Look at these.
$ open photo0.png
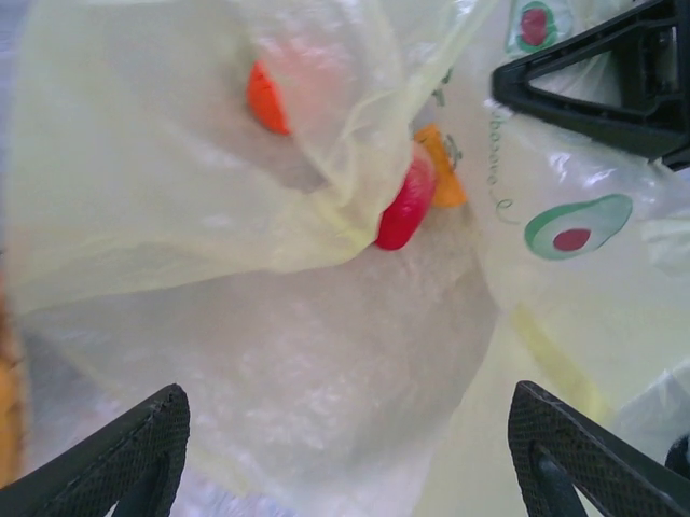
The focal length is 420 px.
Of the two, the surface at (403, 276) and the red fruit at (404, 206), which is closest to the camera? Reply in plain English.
In this photo, of the surface at (403, 276) and the red fruit at (404, 206), the one closer to the camera is the red fruit at (404, 206).
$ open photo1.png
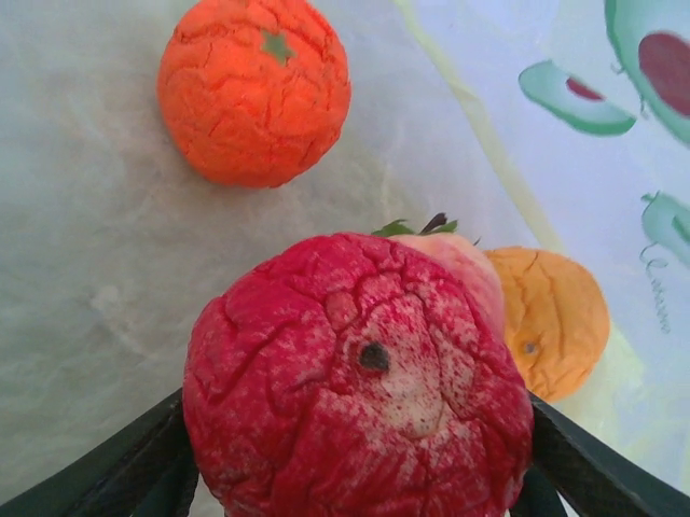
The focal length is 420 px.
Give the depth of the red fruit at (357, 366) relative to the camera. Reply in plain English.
In this image, the depth of the red fruit at (357, 366) is roughly 7.2 cm.
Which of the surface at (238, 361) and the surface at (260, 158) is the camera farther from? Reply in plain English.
Between the surface at (238, 361) and the surface at (260, 158), the one lying at greater depth is the surface at (260, 158).
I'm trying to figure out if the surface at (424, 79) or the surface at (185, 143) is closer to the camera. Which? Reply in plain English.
Of the two, the surface at (424, 79) and the surface at (185, 143), the one nearest the camera is the surface at (185, 143).
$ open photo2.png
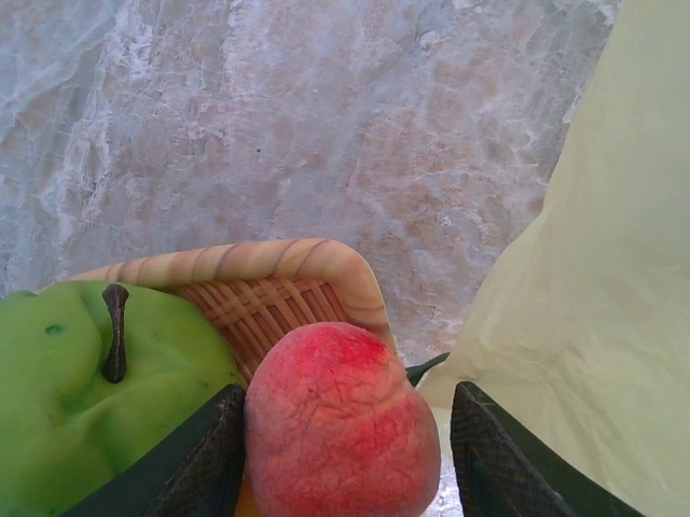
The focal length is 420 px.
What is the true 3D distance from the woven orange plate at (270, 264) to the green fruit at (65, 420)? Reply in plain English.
The Euclidean distance from the woven orange plate at (270, 264) to the green fruit at (65, 420) measures 5.4 cm.
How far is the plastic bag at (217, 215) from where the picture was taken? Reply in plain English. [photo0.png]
The z-distance from the camera to the plastic bag at (217, 215) is 26.8 cm.
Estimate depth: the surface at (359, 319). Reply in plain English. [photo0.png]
The surface at (359, 319) sits 28.5 cm from the camera.
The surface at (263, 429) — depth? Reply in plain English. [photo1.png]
From where the picture was taken, the surface at (263, 429) is about 6.7 cm away.
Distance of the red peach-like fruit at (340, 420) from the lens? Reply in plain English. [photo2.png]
Seen from the camera, the red peach-like fruit at (340, 420) lies at a depth of 8.0 cm.
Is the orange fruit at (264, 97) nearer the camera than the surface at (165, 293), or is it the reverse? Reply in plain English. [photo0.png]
Measured from the camera, the closer of the orange fruit at (264, 97) and the surface at (165, 293) is the surface at (165, 293).
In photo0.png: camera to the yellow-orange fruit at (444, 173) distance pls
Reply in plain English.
In camera coordinates, the yellow-orange fruit at (444, 173) has a depth of 28.3 cm.
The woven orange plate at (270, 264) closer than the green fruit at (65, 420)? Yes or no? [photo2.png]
no
